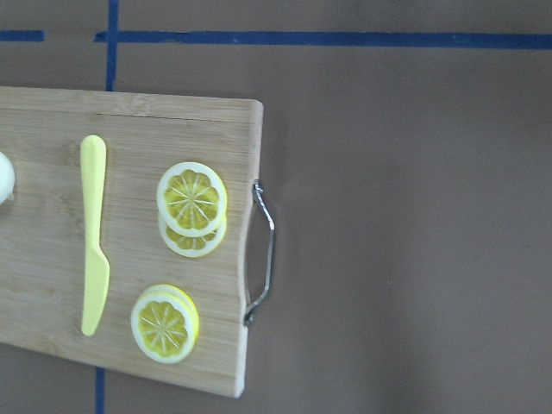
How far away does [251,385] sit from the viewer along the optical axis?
13.43 inches

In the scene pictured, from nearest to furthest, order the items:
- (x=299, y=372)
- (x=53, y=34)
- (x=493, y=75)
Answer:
(x=493, y=75), (x=299, y=372), (x=53, y=34)

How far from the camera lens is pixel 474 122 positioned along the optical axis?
0.28 meters

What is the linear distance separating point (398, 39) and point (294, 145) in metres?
0.11

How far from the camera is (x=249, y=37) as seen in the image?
31.5cm

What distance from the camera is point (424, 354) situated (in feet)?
1.00

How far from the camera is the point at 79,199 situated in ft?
1.14

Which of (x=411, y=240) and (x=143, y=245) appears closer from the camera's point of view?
(x=411, y=240)

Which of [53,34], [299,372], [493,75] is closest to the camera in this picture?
[493,75]

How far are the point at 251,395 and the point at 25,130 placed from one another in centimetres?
30.7

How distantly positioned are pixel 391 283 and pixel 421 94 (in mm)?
142

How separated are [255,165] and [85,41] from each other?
0.633 ft

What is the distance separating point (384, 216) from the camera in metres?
0.30

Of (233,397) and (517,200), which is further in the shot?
(233,397)

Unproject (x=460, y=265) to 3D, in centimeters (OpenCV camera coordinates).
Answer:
(13.4, 4.4, 29.2)

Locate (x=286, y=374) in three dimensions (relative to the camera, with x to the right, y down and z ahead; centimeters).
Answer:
(0.8, 14.1, 33.3)

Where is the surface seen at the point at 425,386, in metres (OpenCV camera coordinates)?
(0.114, 0.139, 0.306)

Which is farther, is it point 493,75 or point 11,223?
point 11,223

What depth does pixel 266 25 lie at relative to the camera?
0.31 m

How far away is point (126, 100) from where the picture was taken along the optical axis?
0.33 m

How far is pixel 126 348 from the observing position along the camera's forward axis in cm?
34.8

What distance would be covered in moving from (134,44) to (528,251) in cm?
34.9

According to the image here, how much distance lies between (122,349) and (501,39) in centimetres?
38.4
